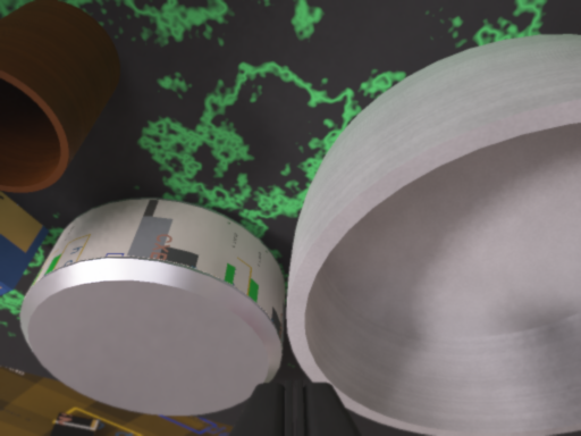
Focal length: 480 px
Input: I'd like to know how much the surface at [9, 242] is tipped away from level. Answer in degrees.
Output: 90
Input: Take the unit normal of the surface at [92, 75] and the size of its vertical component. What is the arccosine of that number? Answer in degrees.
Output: 89
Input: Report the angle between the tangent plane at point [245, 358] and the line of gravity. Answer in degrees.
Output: 90
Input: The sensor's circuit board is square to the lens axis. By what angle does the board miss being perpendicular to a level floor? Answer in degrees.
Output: 49
